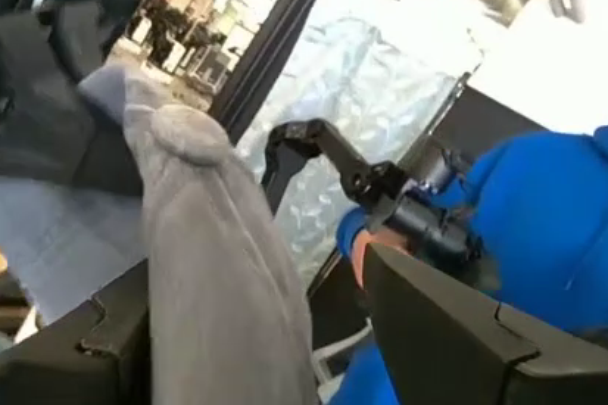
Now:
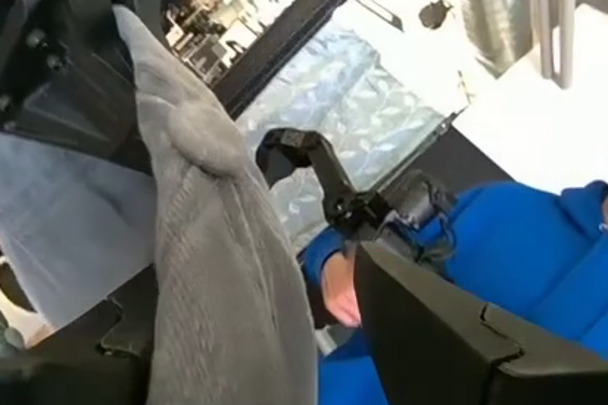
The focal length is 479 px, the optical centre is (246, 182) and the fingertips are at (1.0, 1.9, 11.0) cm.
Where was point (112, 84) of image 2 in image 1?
[58, 116]
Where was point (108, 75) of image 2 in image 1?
[53, 109]
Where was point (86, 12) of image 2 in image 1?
[25, 57]
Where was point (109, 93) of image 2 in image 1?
[56, 125]
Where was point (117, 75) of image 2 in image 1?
[61, 107]
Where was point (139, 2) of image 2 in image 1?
[77, 41]
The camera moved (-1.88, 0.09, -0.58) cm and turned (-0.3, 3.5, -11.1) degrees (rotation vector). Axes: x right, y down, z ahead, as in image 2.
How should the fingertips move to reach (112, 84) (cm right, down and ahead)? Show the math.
Match in image 1: (58, 116)
Lens distortion: small
With the camera's turn undone = (58, 116) rotated by (0.3, -3.5, 11.1) degrees = (40, 73)
Disparity in x = 40 - 112 = -72 px
Pixels from centre = 40 - 246 = -206 px
Depth = (focal length * move right - pixels from centre * move ahead) / disparity = (479 * (-1.88) - (-206) * (-0.58)) / (-72) = (-900.52 - 119.48) / (-72) = -1020 / (-72) = 14.2 cm
Right of the camera = (x - centre x) * depth / focal length = (112 - 246) * 14.2 / 479 = -4.0 cm
Down from the camera = (y - centre y) * depth / focal length = (84 - 182) * 14.2 / 479 = -2.9 cm
Offset = (right, down, depth) - fingertips = (-4.0, -2.9, 14.2) - (1.0, 1.9, 11.0) = (-5.0, -4.8, 3.2) cm
Between the fingers? no
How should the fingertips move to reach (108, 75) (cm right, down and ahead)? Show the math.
Match in image 1: (53, 109)
Lens distortion: small
With the camera's turn undone = (53, 109) rotated by (0.3, -3.5, 11.1) degrees = (37, 65)
Disparity in x = 37 - 108 = -71 px
Pixels from centre = 37 - 246 = -209 px
Depth = (focal length * move right - pixels from centre * move ahead) / disparity = (479 * (-1.88) - (-209) * (-0.58)) / (-71) = (-900.52 - 121.22) / (-71) = -1021.74 / (-71) = 14.4 cm
Right of the camera = (x - centre x) * depth / focal length = (108 - 246) * 14.4 / 479 = -4.1 cm
Down from the camera = (y - centre y) * depth / focal length = (75 - 182) * 14.4 / 479 = -3.2 cm
Offset = (right, down, depth) - fingertips = (-4.1, -3.2, 14.4) - (1.0, 1.9, 11.0) = (-5.1, -5.1, 3.4) cm
Between the fingers? no
